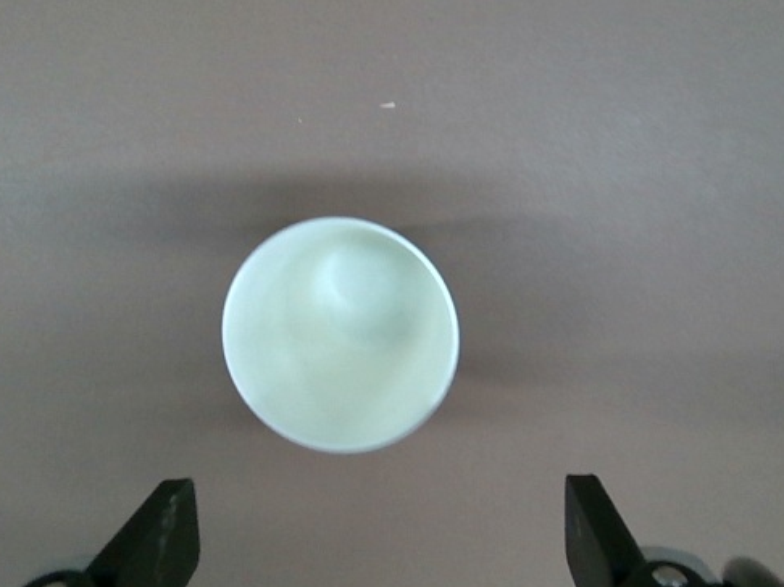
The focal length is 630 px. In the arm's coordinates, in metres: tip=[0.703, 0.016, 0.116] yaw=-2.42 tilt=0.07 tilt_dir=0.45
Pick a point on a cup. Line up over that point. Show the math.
Cup: at (341, 333)
Where the gripper would land: (394, 436)
Error right in the image: about -0.032 m
Error up in the image: about 0.017 m
Image right, in the arm's axes = (cos(yaw), sin(yaw)) = (cos(-2.42), sin(-2.42)) = (-0.751, -0.661)
Image up, in the arm's axes = (-sin(yaw), cos(yaw)) = (0.661, -0.751)
Move = error right * image right + error up * image up = -0.032 * (-0.751, -0.661) + 0.017 * (0.661, -0.751) = (0.035, 0.008) m
Goal = tip + move = (0.703, 0.016) + (0.035, 0.008) = (0.738, 0.024) m
Distance to move = sqrt(0.035^2 + 0.008^2) = 0.036 m
Lined up already (within 0.02 m)? 0.036 >= 0.02, so no
